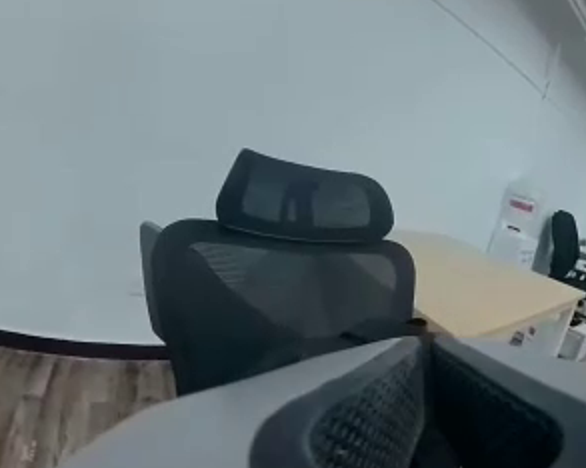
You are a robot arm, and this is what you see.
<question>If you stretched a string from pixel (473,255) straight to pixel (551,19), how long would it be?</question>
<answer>2.41 meters</answer>
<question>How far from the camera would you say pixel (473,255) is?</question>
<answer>1.38 meters</answer>
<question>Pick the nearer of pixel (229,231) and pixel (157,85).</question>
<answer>pixel (229,231)</answer>
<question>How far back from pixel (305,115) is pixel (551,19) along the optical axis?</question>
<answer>0.21 meters</answer>
